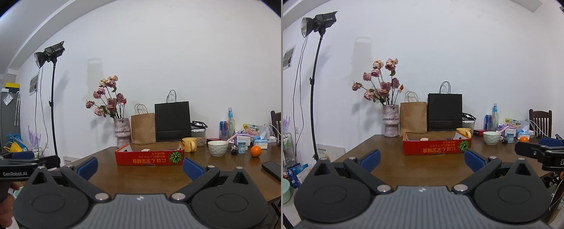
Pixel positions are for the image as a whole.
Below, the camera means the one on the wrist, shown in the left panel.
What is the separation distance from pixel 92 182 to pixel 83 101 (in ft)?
3.358

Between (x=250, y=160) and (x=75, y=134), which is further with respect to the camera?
(x=75, y=134)

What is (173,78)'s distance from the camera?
0.973 m

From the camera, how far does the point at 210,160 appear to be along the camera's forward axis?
552mm

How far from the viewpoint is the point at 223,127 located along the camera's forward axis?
2.727 ft

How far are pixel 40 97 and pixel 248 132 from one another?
2508mm

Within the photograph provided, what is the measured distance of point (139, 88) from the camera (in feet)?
3.491

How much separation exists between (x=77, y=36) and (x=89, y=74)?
702 millimetres

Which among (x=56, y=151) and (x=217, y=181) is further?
(x=56, y=151)

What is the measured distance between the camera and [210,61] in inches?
33.97

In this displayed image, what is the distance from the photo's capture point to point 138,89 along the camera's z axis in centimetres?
106.7

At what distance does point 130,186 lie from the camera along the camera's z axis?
1.312 feet

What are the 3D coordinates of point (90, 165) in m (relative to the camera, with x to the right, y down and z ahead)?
(-0.045, 0.034, 0.108)

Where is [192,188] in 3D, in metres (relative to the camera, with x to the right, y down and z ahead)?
(0.028, 0.033, 0.061)

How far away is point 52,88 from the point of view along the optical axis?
0.955m

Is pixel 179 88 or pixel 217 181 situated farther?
pixel 179 88

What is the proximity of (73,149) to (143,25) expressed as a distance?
5.043 feet
